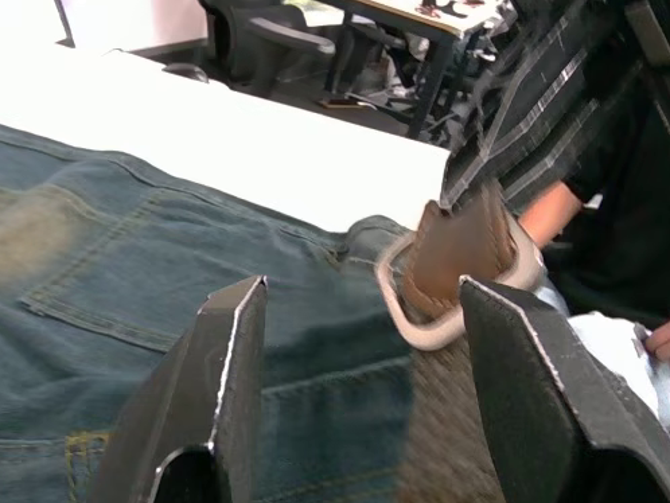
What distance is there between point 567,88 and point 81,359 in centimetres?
21.2

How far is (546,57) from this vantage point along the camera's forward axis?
14.7cm

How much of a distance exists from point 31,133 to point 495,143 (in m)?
0.36

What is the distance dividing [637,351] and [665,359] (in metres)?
0.03

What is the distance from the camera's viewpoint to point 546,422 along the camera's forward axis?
6.6 centimetres

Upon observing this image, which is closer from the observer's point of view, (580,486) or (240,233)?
(580,486)

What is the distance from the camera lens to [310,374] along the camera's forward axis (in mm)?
246

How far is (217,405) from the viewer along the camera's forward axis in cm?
6.3

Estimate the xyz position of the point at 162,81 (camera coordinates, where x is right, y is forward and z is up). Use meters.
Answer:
(-0.185, 0.568, 0.182)

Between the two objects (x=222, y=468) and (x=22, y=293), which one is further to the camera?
(x=22, y=293)

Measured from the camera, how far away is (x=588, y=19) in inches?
5.93

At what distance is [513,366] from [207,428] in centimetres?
4.4

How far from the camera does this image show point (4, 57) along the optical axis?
508 millimetres

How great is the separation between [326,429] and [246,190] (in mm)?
231

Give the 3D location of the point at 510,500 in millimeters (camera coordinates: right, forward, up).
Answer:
(25, 75, -35)

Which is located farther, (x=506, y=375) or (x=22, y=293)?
(x=22, y=293)

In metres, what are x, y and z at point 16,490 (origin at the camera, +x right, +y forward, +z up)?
(-0.107, 0.172, -0.080)

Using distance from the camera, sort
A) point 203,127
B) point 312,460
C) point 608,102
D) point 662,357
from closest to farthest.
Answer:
point 608,102 → point 312,460 → point 203,127 → point 662,357

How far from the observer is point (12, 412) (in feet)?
0.63

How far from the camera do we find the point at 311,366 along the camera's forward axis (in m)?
0.25

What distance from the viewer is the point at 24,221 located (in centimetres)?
29.6

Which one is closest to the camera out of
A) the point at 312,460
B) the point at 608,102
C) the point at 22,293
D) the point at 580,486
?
the point at 580,486
